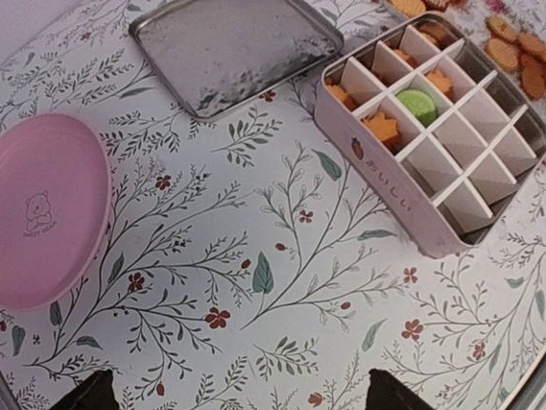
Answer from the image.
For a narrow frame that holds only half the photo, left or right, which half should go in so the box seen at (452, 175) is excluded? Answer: left
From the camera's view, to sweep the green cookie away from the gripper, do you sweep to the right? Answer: yes
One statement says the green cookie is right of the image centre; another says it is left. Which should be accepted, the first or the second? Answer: the first
